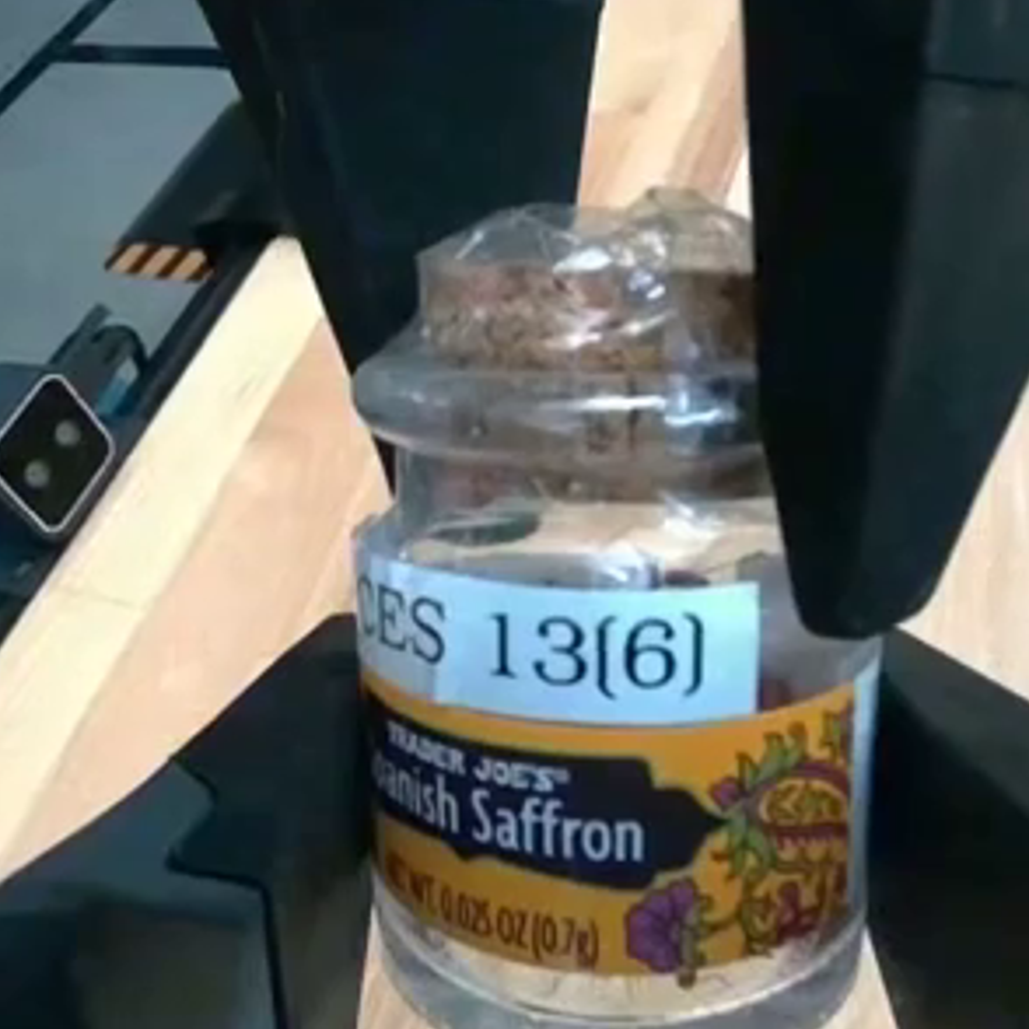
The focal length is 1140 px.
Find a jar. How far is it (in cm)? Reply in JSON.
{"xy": [617, 715], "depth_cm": 7.6}
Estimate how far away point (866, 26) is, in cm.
6.1
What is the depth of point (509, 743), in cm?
7.7
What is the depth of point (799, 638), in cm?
7.8
